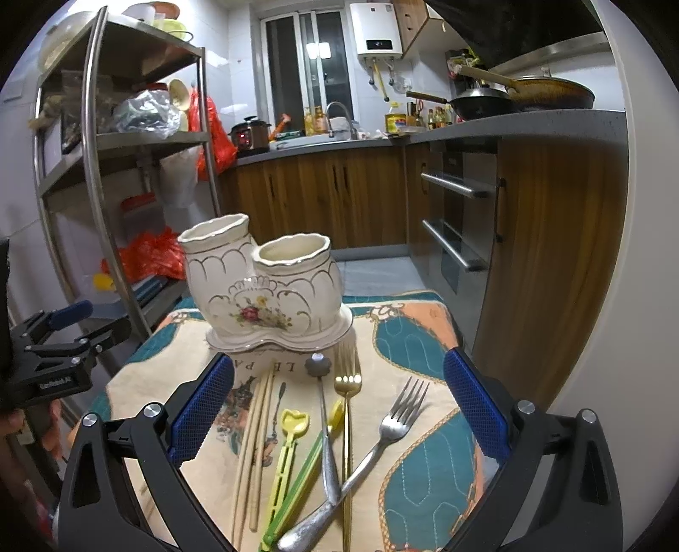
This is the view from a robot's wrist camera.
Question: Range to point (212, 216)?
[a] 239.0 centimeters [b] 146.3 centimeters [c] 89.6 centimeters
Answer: b

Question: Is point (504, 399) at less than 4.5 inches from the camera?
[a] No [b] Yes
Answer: b

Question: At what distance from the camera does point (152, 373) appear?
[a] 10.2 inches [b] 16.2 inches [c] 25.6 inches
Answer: a

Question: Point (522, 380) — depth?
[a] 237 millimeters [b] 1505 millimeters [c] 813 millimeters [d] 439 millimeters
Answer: d

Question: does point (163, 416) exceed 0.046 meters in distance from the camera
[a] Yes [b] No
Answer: a

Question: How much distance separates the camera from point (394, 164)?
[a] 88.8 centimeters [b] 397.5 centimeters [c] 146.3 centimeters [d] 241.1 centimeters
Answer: c

